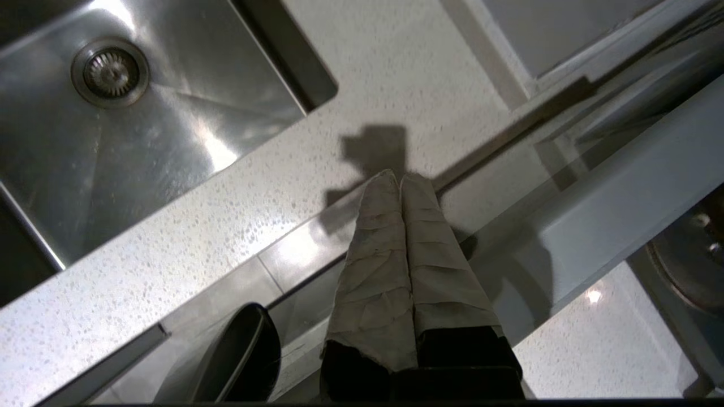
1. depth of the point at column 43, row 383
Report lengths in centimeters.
37.5
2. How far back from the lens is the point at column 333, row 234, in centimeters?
41.5
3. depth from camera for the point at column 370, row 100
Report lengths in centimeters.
42.2
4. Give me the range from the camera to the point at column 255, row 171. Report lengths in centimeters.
40.9
